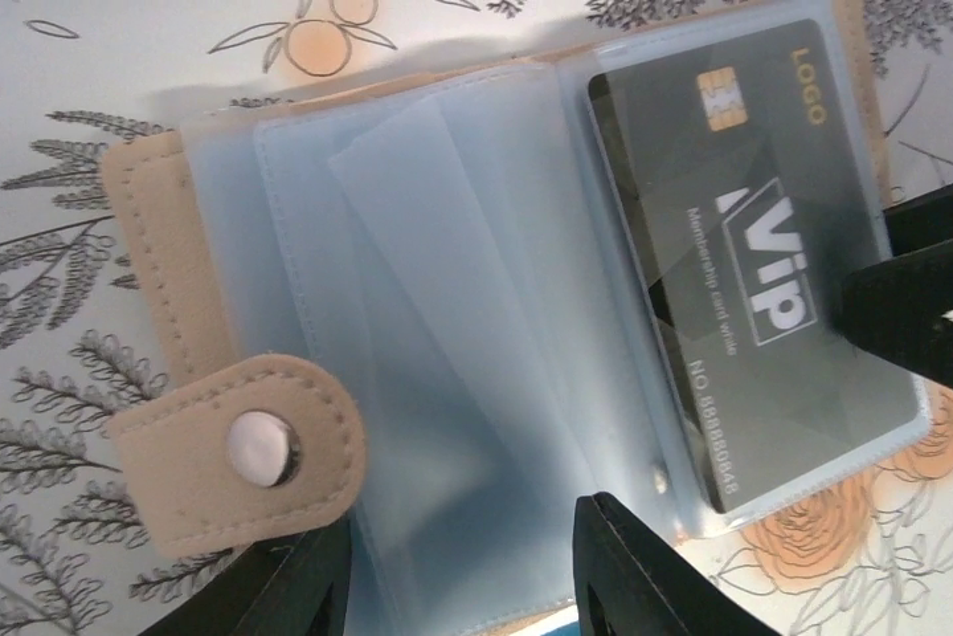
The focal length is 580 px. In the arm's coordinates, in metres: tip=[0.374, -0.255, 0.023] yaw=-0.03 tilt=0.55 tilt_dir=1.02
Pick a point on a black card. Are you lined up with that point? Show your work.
Black card: pixel (726, 146)
Spot straight below the gripper: (458, 517)
Offset right in the picture ≈ 0.051 m
Offset up in the picture ≈ 0.067 m
Picture right, in the arm's axes = (cos(yaw), sin(yaw)) = (cos(-0.03), sin(-0.03)) = (1.000, -0.030)
Picture up, in the arm's axes = (-sin(yaw), cos(yaw)) = (0.030, 1.000)
Move = offset right × picture right + offset up × picture up = 0.051 × (1.000, -0.030) + 0.067 × (0.030, 1.000) = (0.053, 0.065) m
Goal = tip + move = (0.374, -0.255) + (0.053, 0.065) = (0.427, -0.190) m
Length of the move = √(0.053² + 0.065²) = 0.084 m
Lined up (within 0.02 m)? 0.084 ≥ 0.02, so no
